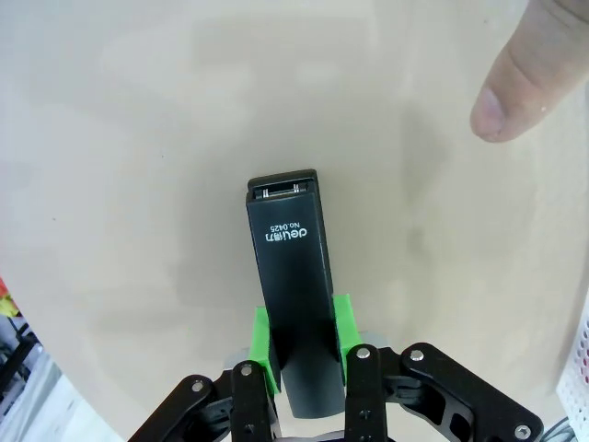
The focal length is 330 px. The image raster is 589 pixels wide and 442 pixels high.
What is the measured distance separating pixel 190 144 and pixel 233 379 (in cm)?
10.5

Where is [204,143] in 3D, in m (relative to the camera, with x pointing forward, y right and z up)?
(0.149, -0.042, 0.039)

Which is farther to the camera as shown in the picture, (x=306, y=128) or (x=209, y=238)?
(x=209, y=238)

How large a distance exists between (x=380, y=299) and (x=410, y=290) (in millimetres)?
19

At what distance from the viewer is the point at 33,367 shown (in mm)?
1252

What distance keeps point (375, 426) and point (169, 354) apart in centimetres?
17.0

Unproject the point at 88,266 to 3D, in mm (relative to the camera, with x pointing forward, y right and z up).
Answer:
(176, -126, -25)

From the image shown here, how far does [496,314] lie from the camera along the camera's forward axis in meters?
0.193

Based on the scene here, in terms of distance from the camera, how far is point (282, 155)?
0.152 metres

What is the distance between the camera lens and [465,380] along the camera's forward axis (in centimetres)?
8.6

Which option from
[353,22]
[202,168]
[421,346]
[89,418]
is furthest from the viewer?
[89,418]

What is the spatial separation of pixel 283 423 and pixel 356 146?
212 mm

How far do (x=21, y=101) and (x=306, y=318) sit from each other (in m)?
0.194

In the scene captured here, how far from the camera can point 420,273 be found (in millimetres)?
179

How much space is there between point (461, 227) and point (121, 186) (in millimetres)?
182

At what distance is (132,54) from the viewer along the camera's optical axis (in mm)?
131

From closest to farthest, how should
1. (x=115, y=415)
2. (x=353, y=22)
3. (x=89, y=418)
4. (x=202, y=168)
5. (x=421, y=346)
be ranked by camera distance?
1. (x=421, y=346)
2. (x=353, y=22)
3. (x=202, y=168)
4. (x=115, y=415)
5. (x=89, y=418)

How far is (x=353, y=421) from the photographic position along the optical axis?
0.251 feet

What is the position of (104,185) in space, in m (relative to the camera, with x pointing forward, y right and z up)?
(0.156, -0.101, 0.021)

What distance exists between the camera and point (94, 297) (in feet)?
0.609

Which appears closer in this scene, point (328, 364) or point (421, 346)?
point (421, 346)

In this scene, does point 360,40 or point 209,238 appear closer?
point 360,40

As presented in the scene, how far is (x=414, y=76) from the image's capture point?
5.39 inches
